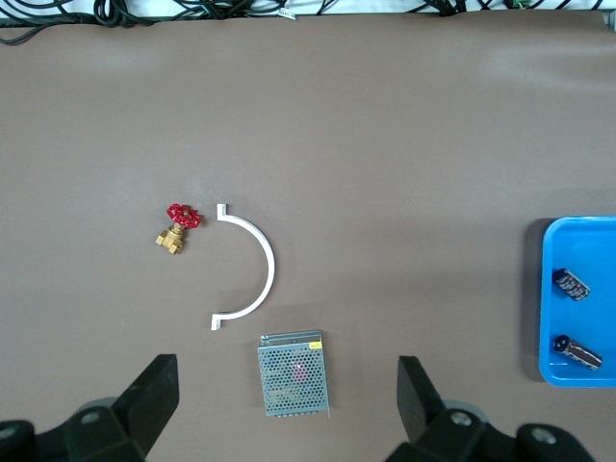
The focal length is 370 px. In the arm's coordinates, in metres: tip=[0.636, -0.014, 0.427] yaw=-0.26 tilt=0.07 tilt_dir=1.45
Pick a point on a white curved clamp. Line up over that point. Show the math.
White curved clamp: at (221, 317)
Spot straight below the gripper: (308, 268)
Error right in the picture ≈ -0.135 m
Error up in the picture ≈ -0.071 m
Picture right, in the arm's axes = (cos(yaw), sin(yaw)) = (cos(-0.26), sin(-0.26)) = (0.966, -0.257)
Picture up, in the arm's axes = (-sin(yaw), cos(yaw)) = (0.257, 0.966)
Move = error right × picture right + error up × picture up = -0.135 × (0.966, -0.257) + (-0.071) × (0.257, 0.966) = (-0.149, -0.034) m
Goal = tip + move = (0.636, -0.014) + (-0.149, -0.034) = (0.487, -0.048) m
Distance to move = √((-0.149)² + (-0.034)²) = 0.153 m
Lined up before the move (within 0.02 m)? 0.153 ≥ 0.02, so no
